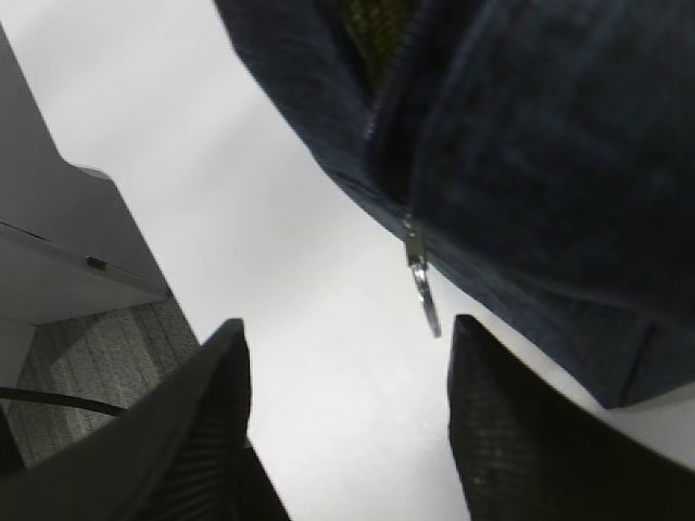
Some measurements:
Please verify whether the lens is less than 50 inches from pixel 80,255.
yes
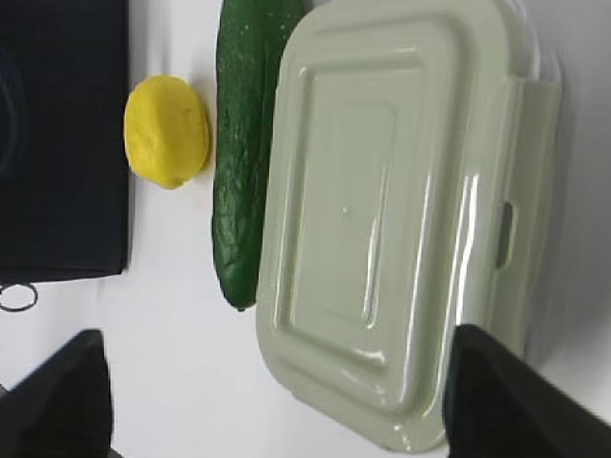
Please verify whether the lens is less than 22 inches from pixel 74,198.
yes
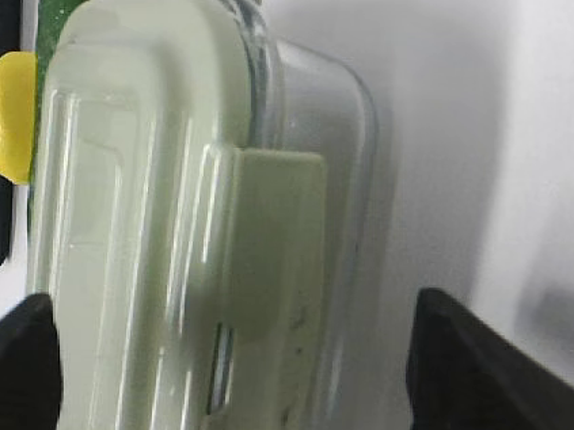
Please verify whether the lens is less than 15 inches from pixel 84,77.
yes
